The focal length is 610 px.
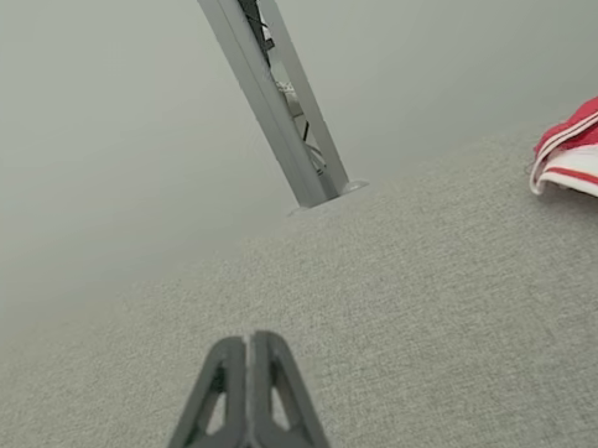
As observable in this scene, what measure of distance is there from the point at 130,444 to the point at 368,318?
0.413 ft

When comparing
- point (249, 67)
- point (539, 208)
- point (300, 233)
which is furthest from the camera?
point (249, 67)

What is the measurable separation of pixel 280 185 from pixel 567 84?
12.53 inches

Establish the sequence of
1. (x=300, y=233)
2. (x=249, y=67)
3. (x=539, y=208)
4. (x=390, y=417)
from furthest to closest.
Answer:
(x=249, y=67) → (x=300, y=233) → (x=539, y=208) → (x=390, y=417)

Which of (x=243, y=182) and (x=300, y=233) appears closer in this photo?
(x=300, y=233)

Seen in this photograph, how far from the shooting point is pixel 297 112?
0.68m

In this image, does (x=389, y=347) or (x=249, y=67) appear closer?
(x=389, y=347)

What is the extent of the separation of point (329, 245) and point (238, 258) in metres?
0.07

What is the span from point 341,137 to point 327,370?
460mm

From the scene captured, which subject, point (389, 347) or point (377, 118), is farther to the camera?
point (377, 118)

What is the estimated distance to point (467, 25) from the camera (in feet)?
2.07

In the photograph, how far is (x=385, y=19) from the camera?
0.63 meters

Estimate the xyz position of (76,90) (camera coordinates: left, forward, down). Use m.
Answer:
(0.241, 0.648, -0.145)

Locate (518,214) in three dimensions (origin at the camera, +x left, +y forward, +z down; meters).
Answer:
(-0.105, 0.307, -0.004)

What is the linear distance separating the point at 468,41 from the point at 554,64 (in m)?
0.09

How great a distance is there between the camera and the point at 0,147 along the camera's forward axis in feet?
2.20

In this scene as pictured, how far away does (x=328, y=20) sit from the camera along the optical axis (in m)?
0.63

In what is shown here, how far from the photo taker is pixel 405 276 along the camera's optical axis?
0.984ft

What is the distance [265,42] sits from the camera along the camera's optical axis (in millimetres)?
637

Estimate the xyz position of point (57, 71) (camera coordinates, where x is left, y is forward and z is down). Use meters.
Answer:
(0.258, 0.637, -0.164)

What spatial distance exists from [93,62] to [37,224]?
0.22 meters

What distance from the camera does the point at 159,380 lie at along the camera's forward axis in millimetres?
313

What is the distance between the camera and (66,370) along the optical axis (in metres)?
0.37
